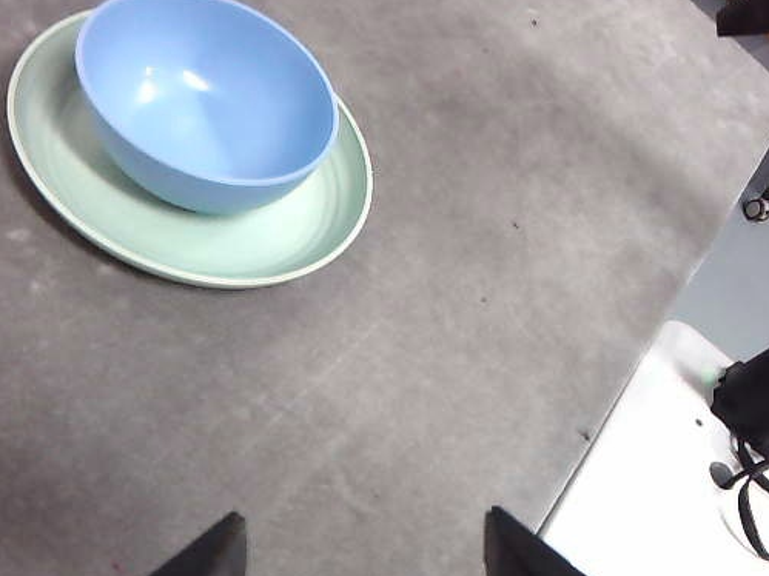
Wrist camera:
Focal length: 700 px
fingertips to the plate at (x=312, y=224) - 32.1 cm.
